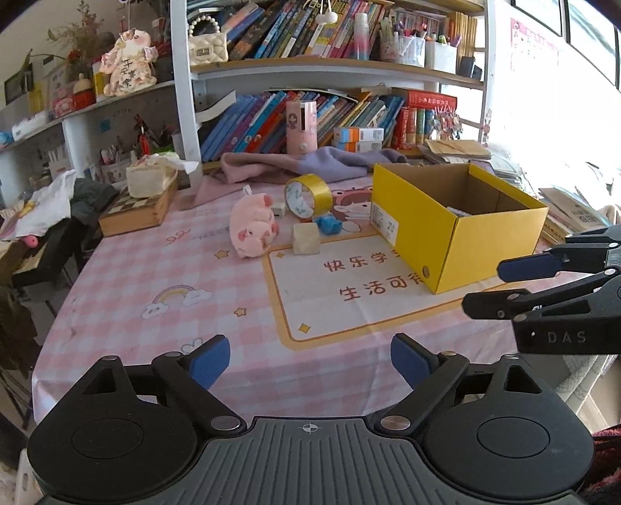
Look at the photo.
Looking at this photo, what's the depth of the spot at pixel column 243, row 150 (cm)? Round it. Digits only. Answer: 79
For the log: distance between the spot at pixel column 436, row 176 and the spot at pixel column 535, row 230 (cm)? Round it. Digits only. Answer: 22
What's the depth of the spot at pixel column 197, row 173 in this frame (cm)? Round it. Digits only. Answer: 72
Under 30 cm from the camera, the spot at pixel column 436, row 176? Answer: no
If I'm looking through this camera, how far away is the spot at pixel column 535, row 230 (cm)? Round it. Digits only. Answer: 38
